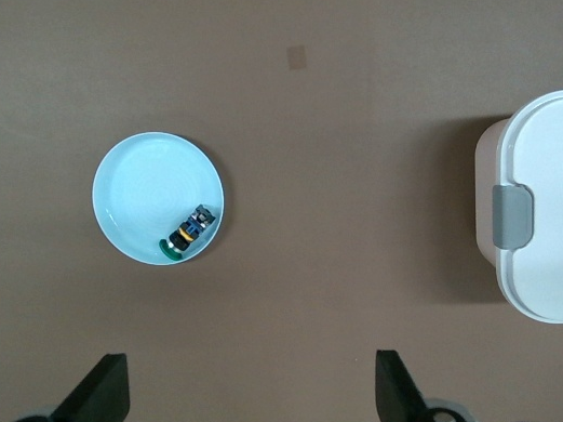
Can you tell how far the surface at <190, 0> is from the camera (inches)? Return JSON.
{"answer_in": 21.4}
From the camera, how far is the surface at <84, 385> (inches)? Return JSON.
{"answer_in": 5.0}
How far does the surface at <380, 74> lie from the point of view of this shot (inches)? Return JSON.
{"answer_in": 21.4}
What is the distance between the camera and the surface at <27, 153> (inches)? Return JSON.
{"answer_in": 23.5}
